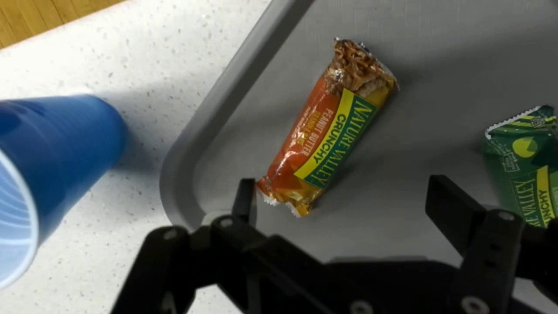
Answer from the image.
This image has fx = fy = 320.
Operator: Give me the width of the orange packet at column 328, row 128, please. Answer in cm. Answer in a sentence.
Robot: The orange packet at column 328, row 128 has a width of 4.1 centimetres.
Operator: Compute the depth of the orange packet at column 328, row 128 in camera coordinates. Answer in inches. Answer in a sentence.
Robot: Looking through the camera, the orange packet at column 328, row 128 is about 8.2 inches away.
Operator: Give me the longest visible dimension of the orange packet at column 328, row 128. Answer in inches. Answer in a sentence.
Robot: The object referred to as the orange packet at column 328, row 128 is roughly 4.8 inches long.
